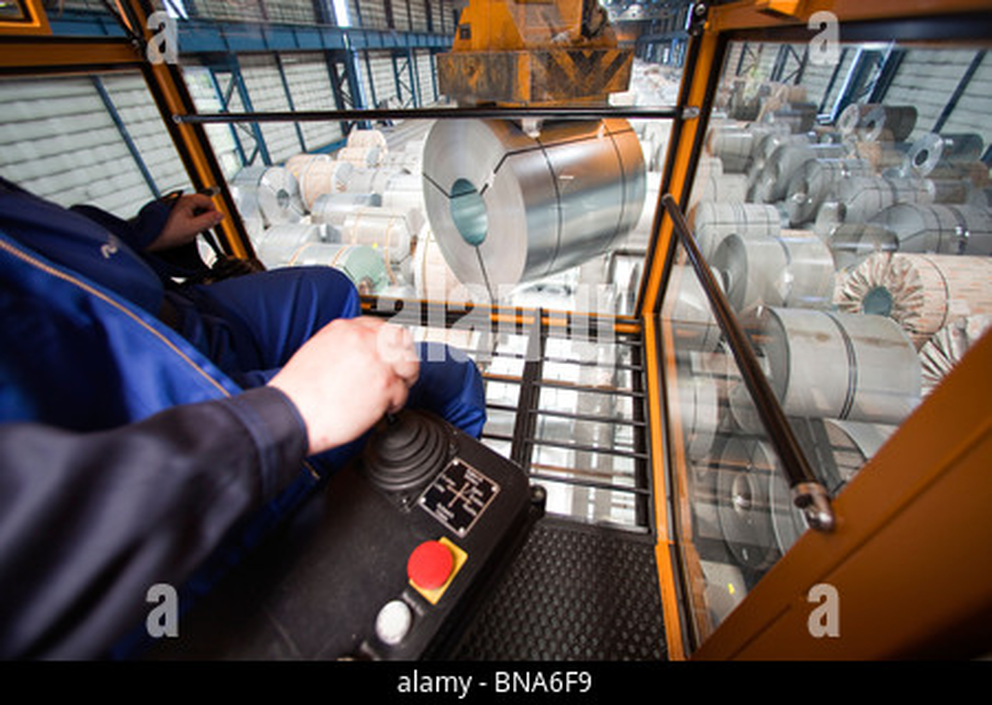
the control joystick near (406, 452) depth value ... 451 mm
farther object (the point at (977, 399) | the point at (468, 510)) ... the point at (468, 510)
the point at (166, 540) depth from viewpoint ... 279 mm
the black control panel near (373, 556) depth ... 411 mm
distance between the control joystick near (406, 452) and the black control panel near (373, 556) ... 92 mm
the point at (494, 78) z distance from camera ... 674 mm
